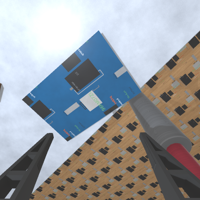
Give me the range from the camera to the book at (83, 89). Round it. Answer: The distance between the lens and the book at (83, 89) is 11 inches.
Between pixel (1, 33) and pixel (80, 181), which is nearer the lens? Answer: Between pixel (80, 181) and pixel (1, 33), the lens is nearest to pixel (1, 33).
What distance separates pixel (115, 55) from the camera? Round it. Answer: From where the picture was taken, pixel (115, 55) is about 10 inches away.
Find the depth of pixel (120, 192). Round it. Answer: The camera is separated from pixel (120, 192) by 61 inches.
how far away is pixel (69, 171) from the camera in this shot
Round it. Answer: The camera depth at pixel (69, 171) is 55 inches.
Is distance camera to pixel (55, 188) smaller than 80 inches? Answer yes or no. Answer: Yes.
Depth reading at pixel (58, 60)? Round it. Answer: Seen from the camera, pixel (58, 60) lies at a depth of 11 inches.
Can you measure pixel (55, 188) to the book at (83, 89)? Round it. Answer: The real-world distance between pixel (55, 188) and the book at (83, 89) is approximately 68 inches.
